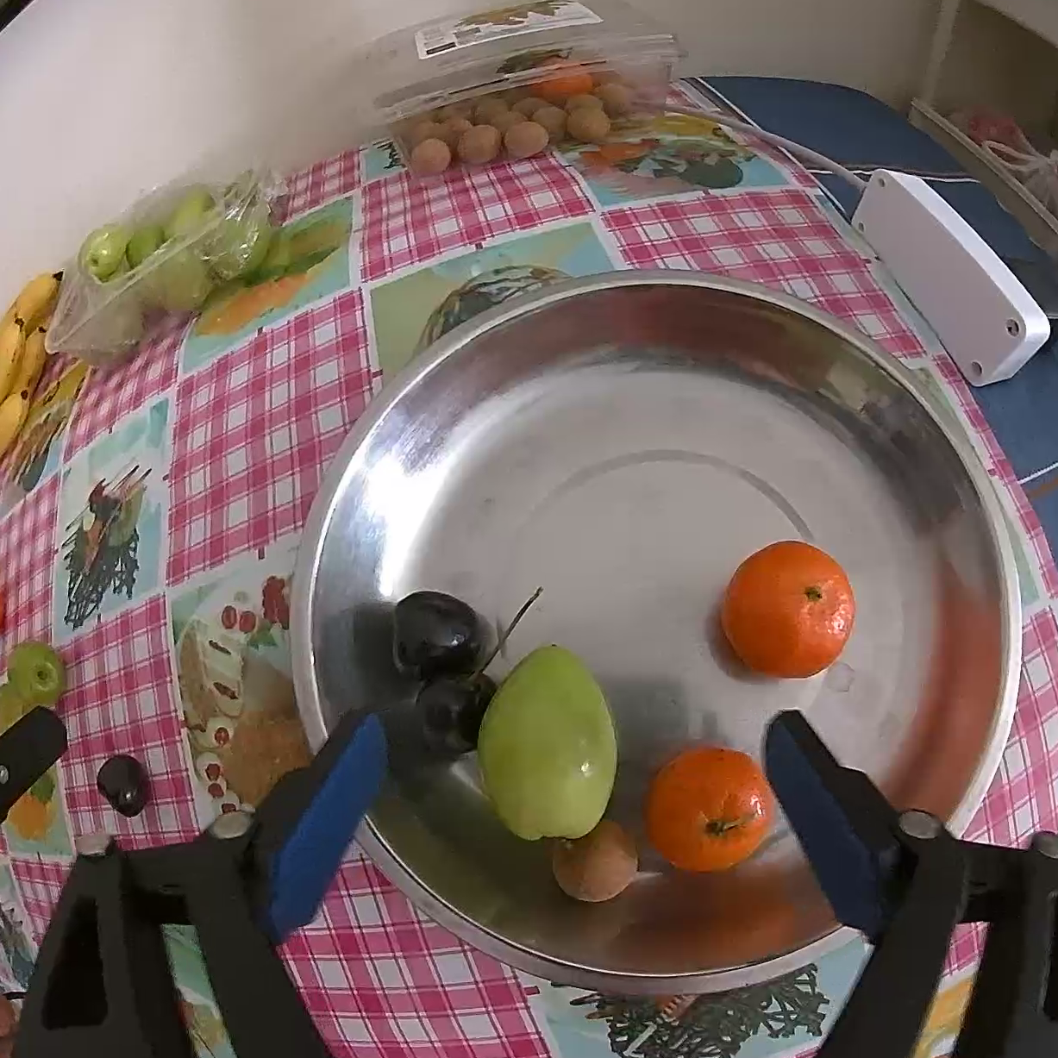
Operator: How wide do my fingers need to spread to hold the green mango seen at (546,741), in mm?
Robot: 37
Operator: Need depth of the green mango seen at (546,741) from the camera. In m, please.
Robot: 0.130
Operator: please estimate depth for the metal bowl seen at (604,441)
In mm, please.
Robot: 186
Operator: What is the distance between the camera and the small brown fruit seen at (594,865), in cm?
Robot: 13.0
